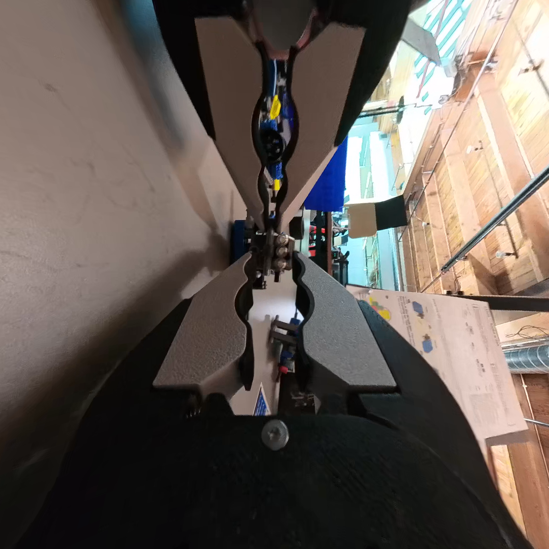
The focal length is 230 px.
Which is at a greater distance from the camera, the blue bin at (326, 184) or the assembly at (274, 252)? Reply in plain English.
The blue bin is more distant.
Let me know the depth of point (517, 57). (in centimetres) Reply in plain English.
Around 345 cm.
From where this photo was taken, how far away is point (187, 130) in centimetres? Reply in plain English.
Somewhere near 13 cm.
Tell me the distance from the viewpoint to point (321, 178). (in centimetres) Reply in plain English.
Its depth is about 52 cm.
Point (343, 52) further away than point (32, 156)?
Yes
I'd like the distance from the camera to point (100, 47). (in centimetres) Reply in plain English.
That's 8 cm.
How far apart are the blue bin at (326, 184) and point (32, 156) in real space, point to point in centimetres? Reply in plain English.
Roughly 54 cm in a straight line.
